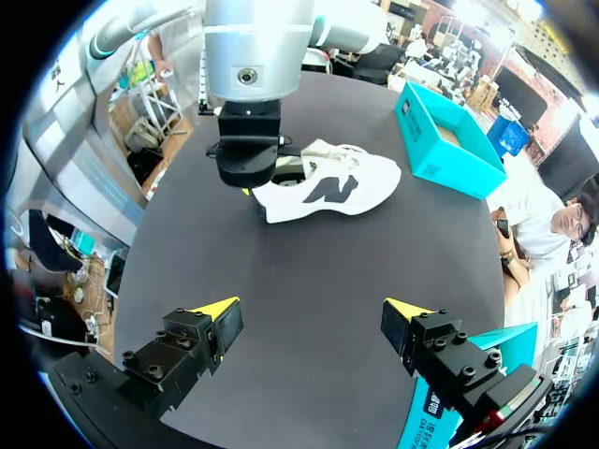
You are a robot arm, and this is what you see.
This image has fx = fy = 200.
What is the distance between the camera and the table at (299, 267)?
33.6cm
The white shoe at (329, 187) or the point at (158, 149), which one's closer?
The white shoe at (329, 187)
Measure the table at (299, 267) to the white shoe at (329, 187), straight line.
14.5cm
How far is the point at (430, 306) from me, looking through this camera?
32.2cm
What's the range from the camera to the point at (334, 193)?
33.1cm
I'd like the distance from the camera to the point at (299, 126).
49.4cm
